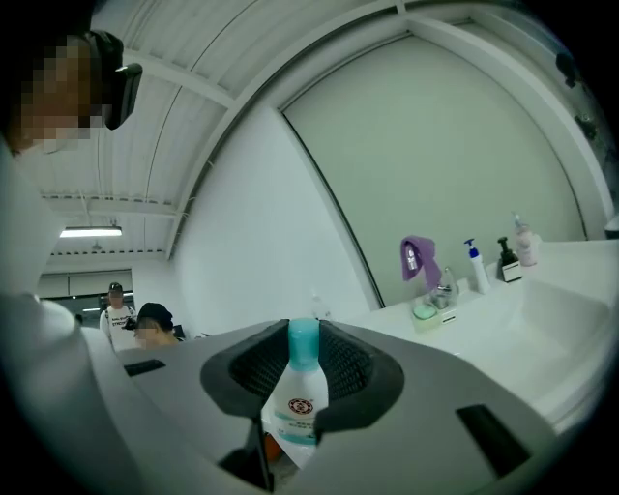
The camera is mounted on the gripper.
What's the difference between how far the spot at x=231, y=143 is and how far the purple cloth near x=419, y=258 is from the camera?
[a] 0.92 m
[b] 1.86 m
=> [a] 0.92 m
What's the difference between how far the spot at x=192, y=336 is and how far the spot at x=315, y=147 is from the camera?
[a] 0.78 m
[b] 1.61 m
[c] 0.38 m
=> [b] 1.61 m
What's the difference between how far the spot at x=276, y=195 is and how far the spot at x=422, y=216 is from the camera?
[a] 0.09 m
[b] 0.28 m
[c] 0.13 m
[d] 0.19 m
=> [b] 0.28 m
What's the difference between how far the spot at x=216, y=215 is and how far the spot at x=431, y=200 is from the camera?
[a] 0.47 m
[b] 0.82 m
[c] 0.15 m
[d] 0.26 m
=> [b] 0.82 m
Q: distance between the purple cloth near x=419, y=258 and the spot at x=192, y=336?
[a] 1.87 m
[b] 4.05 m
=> [b] 4.05 m
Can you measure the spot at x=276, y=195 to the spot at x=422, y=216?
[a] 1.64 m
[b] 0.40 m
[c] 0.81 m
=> [c] 0.81 m
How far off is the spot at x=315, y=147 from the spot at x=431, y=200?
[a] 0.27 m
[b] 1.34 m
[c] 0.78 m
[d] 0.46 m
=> [c] 0.78 m
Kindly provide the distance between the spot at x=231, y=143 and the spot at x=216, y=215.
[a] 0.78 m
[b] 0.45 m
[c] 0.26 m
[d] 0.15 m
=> [a] 0.78 m
